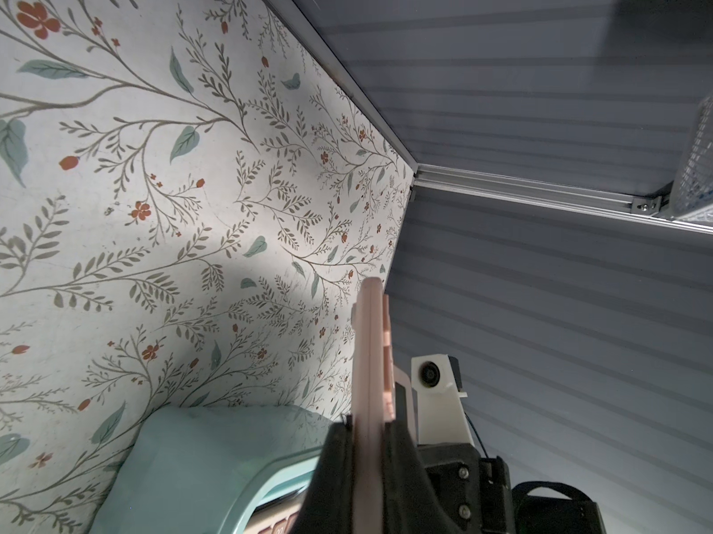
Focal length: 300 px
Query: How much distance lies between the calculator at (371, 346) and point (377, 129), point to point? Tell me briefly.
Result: Around 45.5 cm, point to point.
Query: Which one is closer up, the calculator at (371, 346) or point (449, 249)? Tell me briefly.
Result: Should be the calculator at (371, 346).
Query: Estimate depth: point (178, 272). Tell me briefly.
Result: That's 26.2 cm.
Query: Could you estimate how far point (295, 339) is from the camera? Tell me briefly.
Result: It's about 43.6 cm away.
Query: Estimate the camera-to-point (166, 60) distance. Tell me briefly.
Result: Depth: 21.7 cm.
